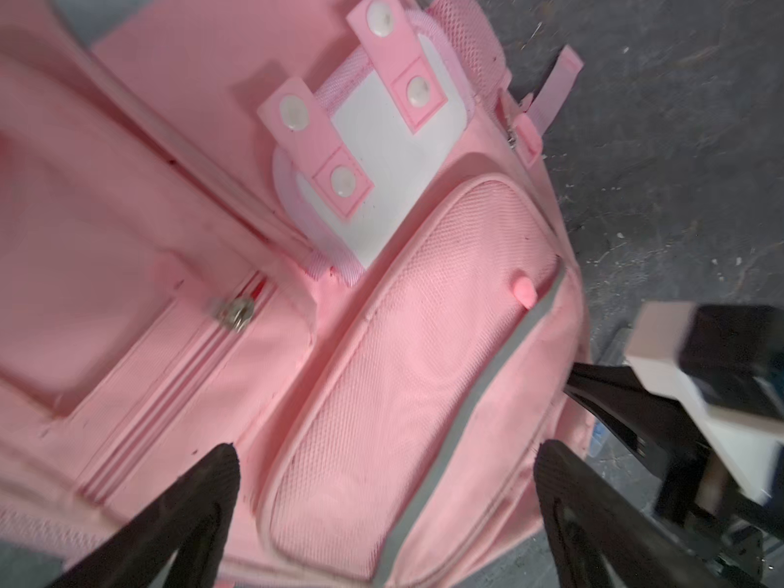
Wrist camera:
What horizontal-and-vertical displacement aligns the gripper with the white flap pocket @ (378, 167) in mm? 3 mm left and 61 mm up to line up with the white flap pocket @ (378, 167).
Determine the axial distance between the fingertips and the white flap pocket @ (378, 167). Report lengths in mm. 104 mm ahead.
